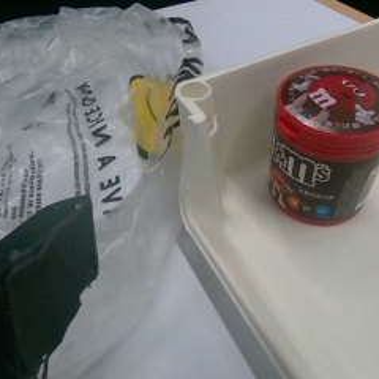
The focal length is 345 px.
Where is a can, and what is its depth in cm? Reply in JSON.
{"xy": [330, 149], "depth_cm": 16.6}
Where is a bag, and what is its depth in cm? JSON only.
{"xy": [6, 135], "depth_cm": 24.9}
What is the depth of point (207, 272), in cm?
18.3
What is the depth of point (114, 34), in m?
0.304
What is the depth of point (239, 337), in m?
0.169
